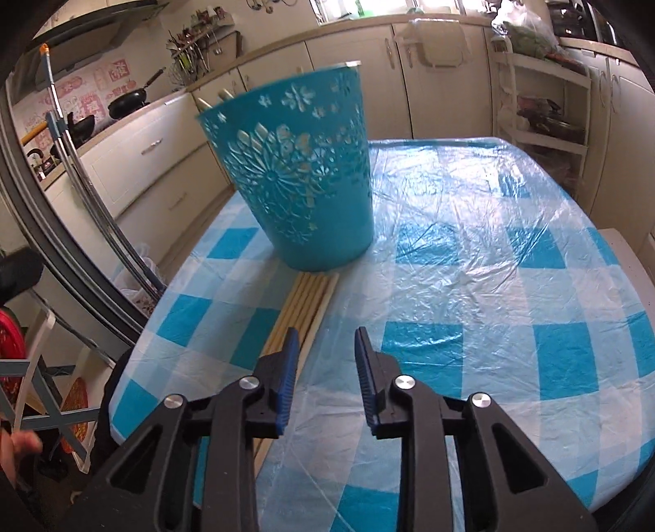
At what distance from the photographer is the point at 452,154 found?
319mm

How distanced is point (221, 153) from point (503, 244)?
0.806ft

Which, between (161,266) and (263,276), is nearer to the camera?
(263,276)

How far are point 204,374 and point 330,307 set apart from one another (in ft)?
0.385

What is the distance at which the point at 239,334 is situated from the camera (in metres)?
0.197

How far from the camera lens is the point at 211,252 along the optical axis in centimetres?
29.1

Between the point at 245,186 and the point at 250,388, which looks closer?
the point at 250,388

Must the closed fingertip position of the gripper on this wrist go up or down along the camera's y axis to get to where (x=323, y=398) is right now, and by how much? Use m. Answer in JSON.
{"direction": "down", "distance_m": 0.041}

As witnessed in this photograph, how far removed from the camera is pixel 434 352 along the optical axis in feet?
0.482

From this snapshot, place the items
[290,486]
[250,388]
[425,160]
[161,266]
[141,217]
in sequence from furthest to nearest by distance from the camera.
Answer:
[161,266] → [141,217] → [425,160] → [290,486] → [250,388]

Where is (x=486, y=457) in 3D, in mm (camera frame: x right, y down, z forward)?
(41, 47, 42)

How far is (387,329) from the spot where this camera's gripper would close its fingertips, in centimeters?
5.7

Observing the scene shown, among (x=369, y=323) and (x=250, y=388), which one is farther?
(x=369, y=323)

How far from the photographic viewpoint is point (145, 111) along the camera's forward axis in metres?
0.758

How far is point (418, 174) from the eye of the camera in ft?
0.982

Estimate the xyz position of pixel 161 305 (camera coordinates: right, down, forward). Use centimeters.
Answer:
(-19.5, 3.6, 24.7)

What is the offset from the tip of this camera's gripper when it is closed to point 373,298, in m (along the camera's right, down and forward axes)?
(0.034, -0.018, 0.061)

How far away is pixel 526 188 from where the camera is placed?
229 millimetres

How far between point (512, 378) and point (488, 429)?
96 millimetres

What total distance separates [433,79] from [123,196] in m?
1.367

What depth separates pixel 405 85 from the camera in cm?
77.2

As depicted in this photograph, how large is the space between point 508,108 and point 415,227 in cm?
82.8

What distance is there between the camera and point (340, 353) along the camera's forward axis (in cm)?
16.5

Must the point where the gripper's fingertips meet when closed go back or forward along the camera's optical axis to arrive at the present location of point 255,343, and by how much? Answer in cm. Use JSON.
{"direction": "forward", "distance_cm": 5.8}

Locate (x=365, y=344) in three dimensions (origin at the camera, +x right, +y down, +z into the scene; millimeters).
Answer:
(16, 30, 103)

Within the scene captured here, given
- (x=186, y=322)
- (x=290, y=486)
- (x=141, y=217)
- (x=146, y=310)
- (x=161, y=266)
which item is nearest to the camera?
(x=290, y=486)

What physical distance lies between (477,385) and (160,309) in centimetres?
30.9
